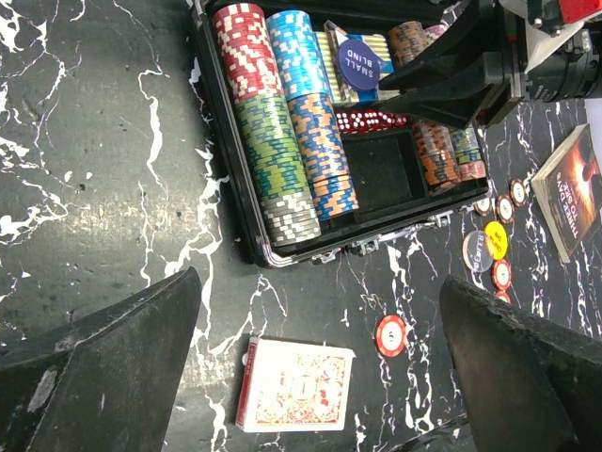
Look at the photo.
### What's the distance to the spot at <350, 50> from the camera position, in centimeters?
35.6 centimeters.

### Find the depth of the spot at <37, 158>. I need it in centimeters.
25.8 centimeters.

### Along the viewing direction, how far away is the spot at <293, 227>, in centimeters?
29.5 centimeters.

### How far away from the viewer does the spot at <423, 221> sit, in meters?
0.401 meters.

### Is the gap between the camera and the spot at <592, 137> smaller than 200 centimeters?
Yep.

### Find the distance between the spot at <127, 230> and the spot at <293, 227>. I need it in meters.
0.113 meters.

